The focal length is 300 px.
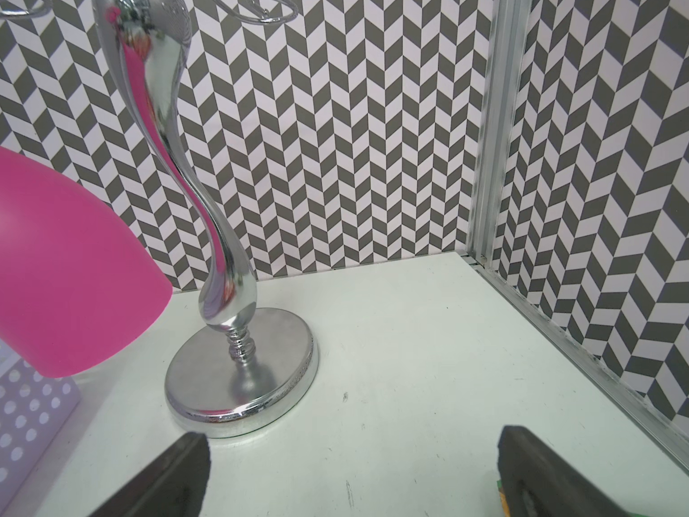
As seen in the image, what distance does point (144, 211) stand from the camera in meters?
0.41

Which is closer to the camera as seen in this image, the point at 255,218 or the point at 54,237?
the point at 54,237

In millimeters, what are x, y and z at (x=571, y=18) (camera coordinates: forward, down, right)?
(350, -247, 247)

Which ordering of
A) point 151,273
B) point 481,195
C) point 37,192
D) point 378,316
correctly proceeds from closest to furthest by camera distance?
point 37,192 → point 151,273 → point 378,316 → point 481,195

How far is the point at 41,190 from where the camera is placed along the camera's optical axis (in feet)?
0.46

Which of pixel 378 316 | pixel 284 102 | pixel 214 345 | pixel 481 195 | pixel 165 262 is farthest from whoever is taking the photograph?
pixel 481 195

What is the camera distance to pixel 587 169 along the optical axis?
0.35 m

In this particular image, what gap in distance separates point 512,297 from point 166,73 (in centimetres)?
50.3

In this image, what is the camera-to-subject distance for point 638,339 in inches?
12.60

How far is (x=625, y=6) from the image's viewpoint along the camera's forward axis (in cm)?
29.8

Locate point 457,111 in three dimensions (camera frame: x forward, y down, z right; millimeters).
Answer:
(444, -196, 159)

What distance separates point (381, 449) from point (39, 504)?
0.25 metres

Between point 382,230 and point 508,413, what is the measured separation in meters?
0.30

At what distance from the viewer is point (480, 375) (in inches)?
11.26

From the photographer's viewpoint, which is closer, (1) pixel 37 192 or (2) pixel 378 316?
(1) pixel 37 192

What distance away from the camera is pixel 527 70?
42.0 cm

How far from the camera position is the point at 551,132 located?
1.300 feet

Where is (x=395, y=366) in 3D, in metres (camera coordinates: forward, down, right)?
(0.299, 0.100, 0.049)

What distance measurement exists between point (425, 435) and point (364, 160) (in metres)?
0.34

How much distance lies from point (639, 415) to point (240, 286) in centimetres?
39.6

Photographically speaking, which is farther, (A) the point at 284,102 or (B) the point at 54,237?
(A) the point at 284,102

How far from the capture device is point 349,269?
0.46 meters

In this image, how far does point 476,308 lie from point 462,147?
0.760ft
